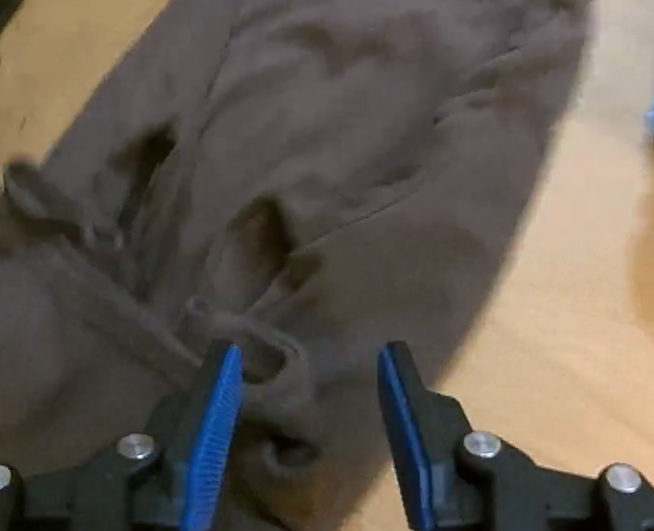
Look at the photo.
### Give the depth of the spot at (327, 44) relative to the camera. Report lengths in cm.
approximately 24.0 cm

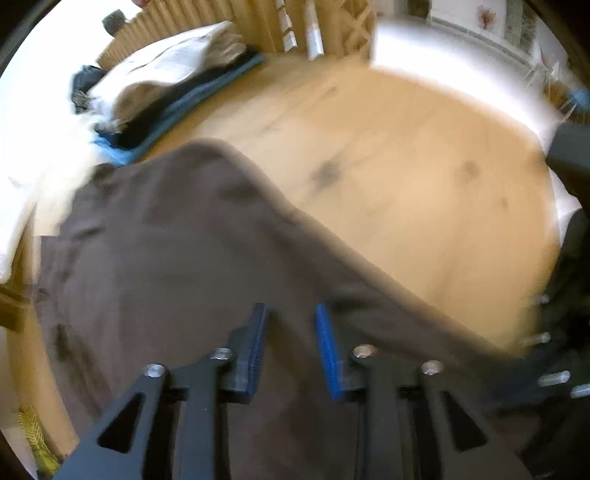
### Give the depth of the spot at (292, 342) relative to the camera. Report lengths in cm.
approximately 11.6 cm

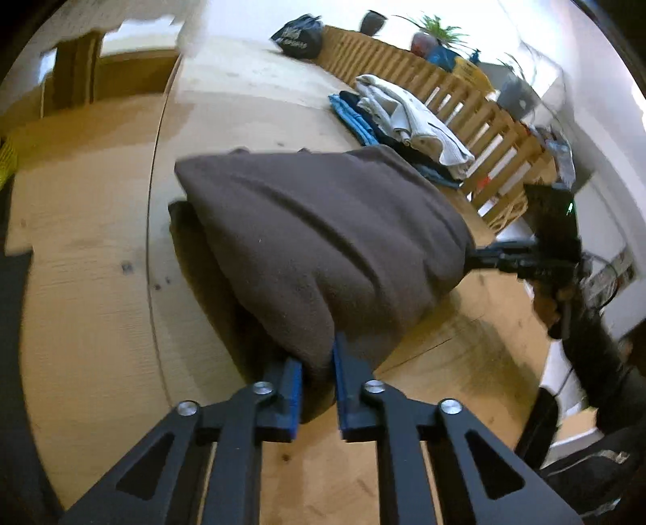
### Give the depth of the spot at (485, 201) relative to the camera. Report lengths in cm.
approximately 50.6 cm

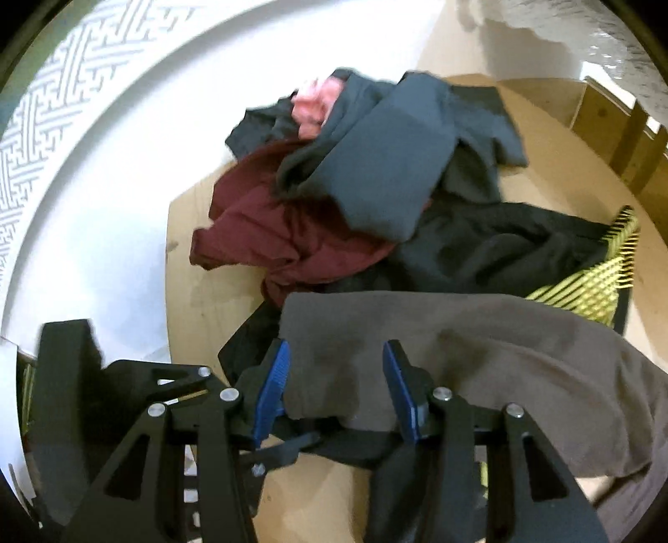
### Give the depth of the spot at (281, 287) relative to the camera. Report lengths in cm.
approximately 27.1 cm

